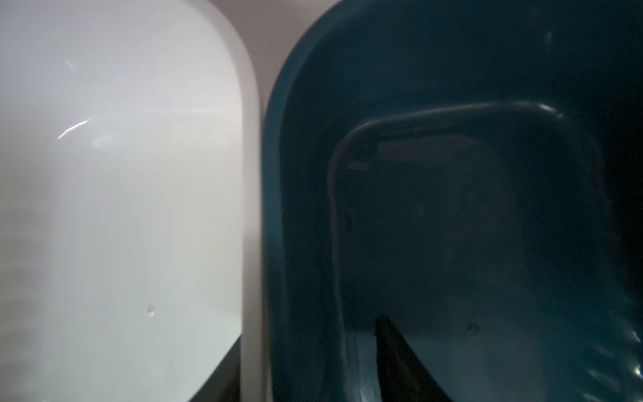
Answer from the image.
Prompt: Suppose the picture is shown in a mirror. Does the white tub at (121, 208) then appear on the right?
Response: Yes.

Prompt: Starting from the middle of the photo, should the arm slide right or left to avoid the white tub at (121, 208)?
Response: Right.

